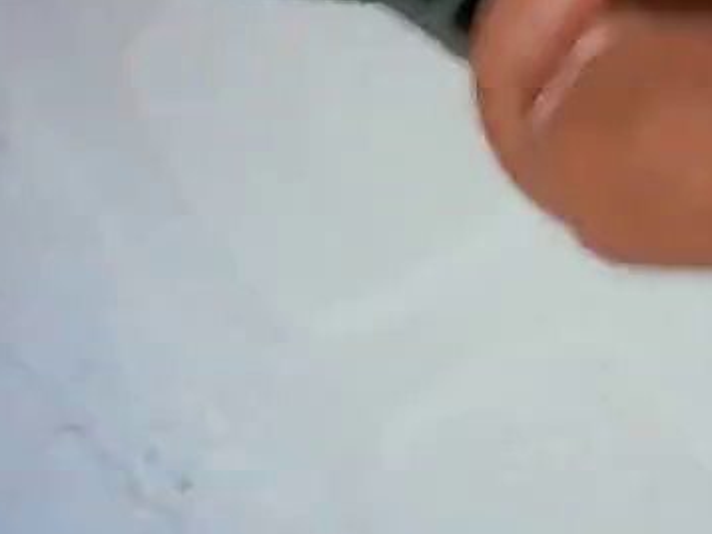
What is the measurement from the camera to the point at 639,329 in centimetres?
26.5

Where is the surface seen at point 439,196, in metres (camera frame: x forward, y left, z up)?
(0.259, -0.024, 0.020)

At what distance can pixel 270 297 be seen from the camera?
0.242 m

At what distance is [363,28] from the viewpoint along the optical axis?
264mm

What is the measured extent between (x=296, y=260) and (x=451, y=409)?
59mm

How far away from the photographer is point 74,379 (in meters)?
0.227

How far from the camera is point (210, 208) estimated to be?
0.244 metres

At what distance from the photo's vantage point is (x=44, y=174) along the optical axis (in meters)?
0.236

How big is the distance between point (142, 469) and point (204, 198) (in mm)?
71

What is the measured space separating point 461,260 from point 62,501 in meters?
0.120

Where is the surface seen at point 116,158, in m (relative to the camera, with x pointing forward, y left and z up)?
(0.241, 0.062, 0.028)

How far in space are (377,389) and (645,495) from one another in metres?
0.084

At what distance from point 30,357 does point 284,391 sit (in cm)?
6.2

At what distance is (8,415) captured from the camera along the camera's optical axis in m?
0.222

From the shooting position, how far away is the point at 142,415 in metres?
0.229

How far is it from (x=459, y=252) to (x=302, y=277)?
0.152ft

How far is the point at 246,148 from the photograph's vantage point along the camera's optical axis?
24.9 centimetres

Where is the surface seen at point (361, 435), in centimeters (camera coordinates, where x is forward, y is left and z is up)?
(24.1, -0.2, -4.5)
